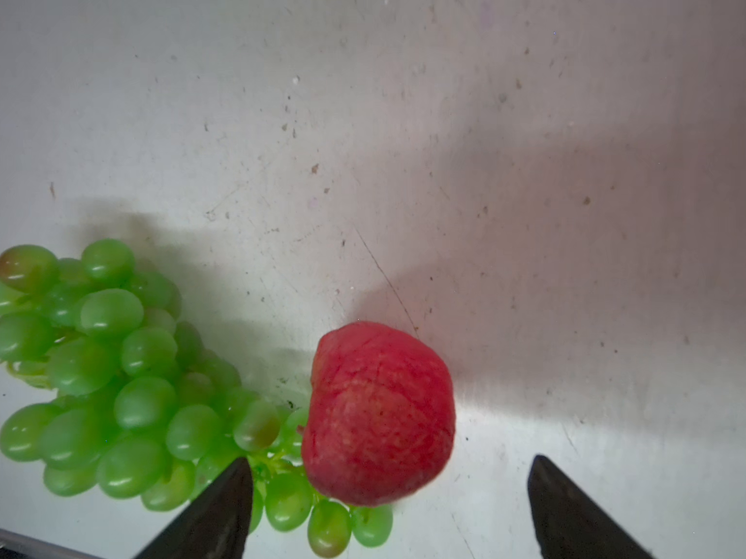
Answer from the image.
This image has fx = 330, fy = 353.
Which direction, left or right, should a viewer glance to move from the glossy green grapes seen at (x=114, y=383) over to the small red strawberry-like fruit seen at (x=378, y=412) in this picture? right
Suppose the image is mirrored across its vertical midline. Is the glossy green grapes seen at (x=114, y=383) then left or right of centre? right
